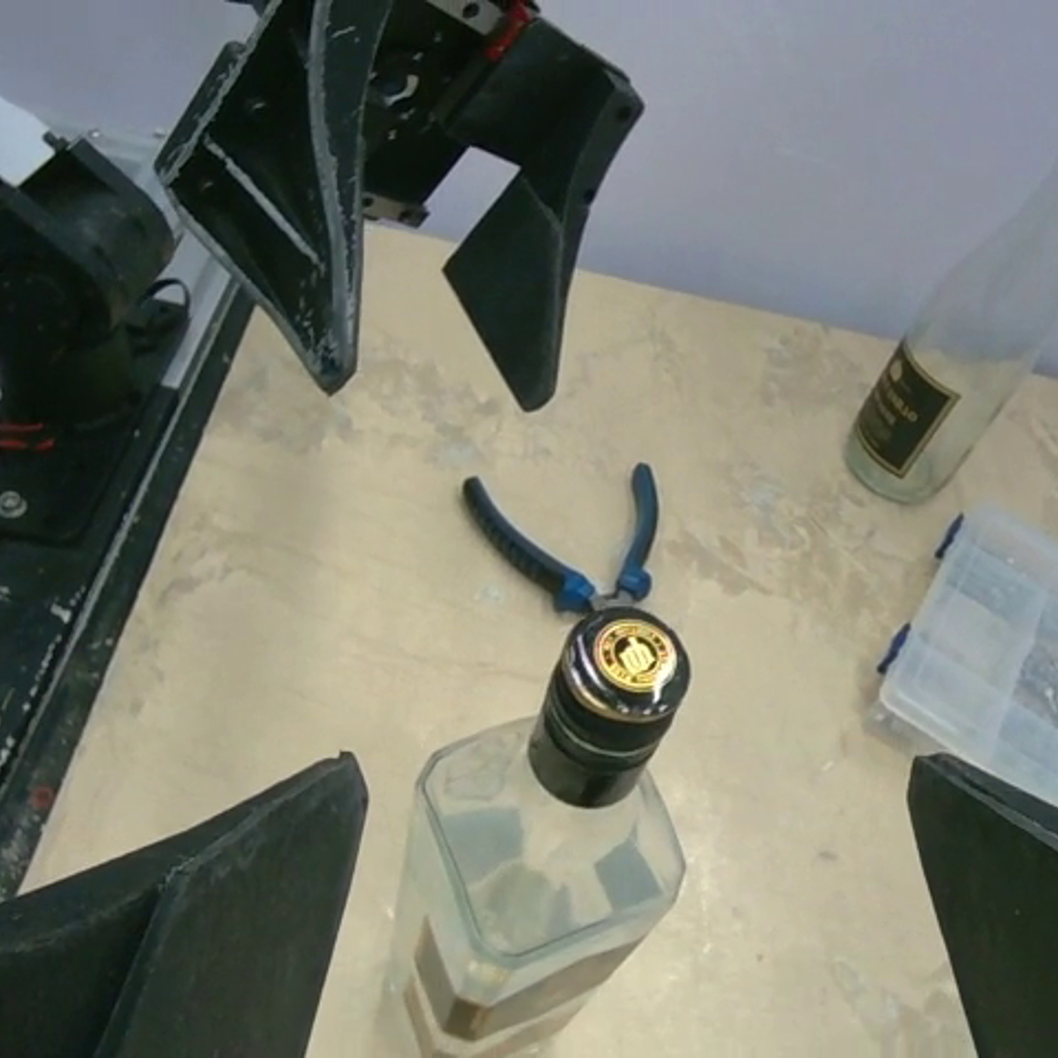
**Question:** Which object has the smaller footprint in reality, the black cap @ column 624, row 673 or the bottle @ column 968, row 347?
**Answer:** the black cap

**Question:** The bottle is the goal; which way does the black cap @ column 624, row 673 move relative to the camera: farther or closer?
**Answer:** farther

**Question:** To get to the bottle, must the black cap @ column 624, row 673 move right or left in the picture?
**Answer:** right

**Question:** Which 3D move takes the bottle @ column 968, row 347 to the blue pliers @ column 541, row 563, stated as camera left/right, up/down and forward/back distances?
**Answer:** left by 0.264 metres / down by 0.135 metres / back by 0.047 metres

